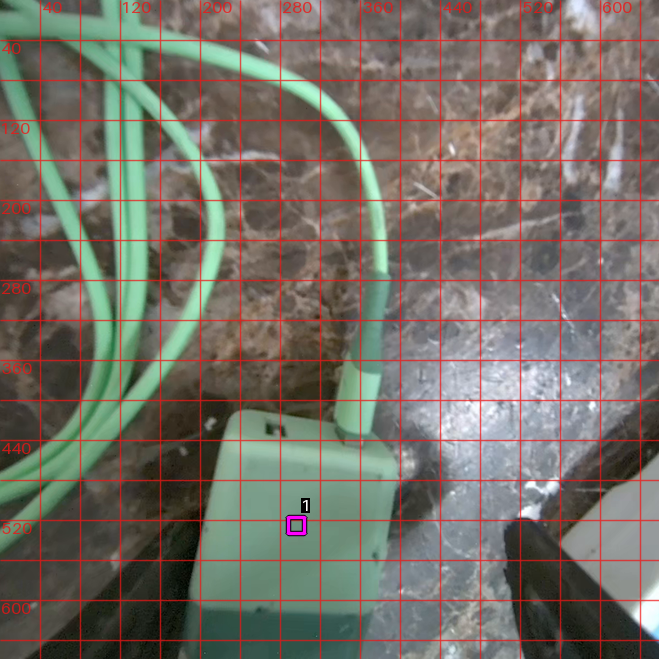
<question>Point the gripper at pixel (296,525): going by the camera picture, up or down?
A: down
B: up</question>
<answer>B: up</answer>
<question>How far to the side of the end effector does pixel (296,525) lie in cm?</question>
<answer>1.1 cm left</answer>
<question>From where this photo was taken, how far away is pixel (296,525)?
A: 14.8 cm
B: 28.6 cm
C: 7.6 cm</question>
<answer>C: 7.6 cm</answer>
